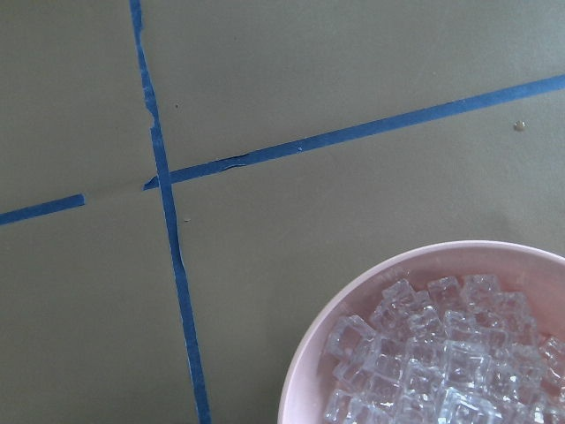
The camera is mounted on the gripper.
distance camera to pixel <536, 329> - 25.6 cm
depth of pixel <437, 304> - 26.4 cm
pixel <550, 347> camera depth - 25.4 cm
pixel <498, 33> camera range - 31.2 cm
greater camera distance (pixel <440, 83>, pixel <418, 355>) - pixel <440, 83>
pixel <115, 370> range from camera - 32.9 cm
